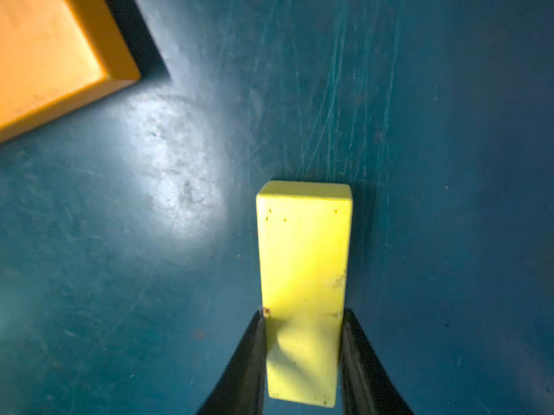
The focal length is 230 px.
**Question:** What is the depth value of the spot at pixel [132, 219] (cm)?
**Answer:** 9.9 cm

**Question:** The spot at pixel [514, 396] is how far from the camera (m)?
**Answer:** 0.108 m

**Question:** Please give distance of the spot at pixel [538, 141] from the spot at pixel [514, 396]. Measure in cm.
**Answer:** 11.8 cm

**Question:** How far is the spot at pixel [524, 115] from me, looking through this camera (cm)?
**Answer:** 6.7 cm

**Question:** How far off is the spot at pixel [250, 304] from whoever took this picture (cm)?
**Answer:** 10.7 cm

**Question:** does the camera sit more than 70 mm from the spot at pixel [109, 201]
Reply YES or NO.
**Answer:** YES

